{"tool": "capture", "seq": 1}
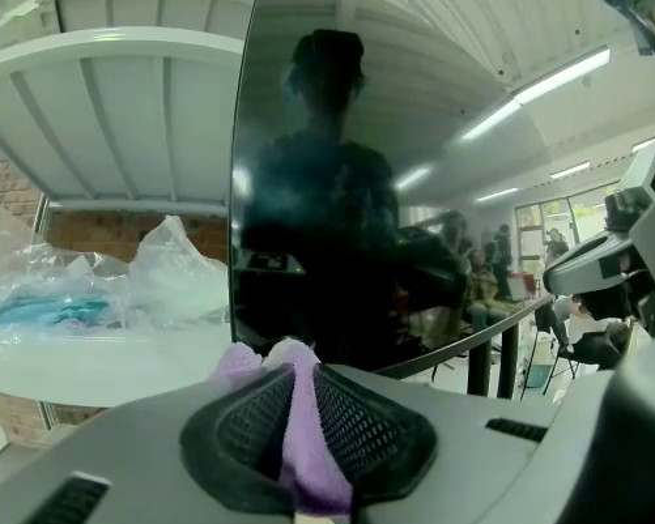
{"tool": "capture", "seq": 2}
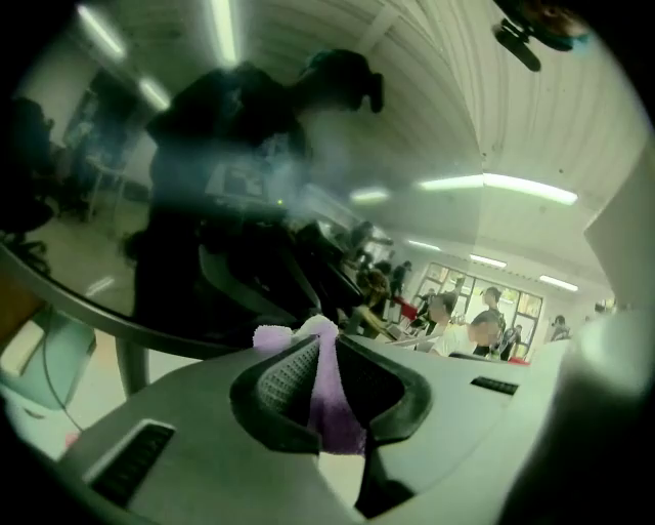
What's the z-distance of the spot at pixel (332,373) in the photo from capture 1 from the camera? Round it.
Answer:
0.09 m
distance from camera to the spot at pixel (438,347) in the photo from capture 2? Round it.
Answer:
0.91 m
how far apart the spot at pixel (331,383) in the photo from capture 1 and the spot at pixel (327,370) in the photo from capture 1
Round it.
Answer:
0.01 m
